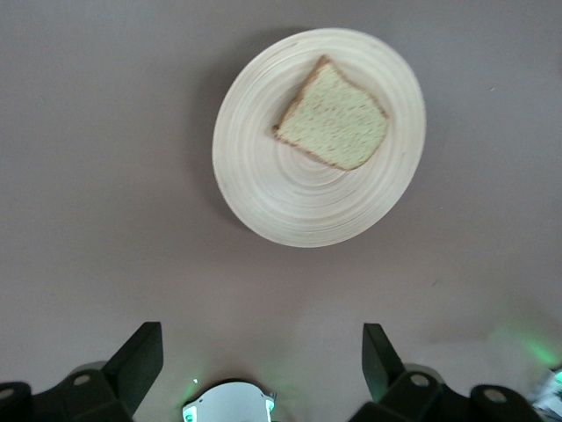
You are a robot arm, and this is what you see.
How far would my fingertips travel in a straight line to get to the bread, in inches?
14
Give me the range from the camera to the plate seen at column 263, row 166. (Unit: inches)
19
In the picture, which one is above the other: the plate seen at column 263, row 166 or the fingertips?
the plate seen at column 263, row 166
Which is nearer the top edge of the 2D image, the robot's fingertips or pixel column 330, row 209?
pixel column 330, row 209
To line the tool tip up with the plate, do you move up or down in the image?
up
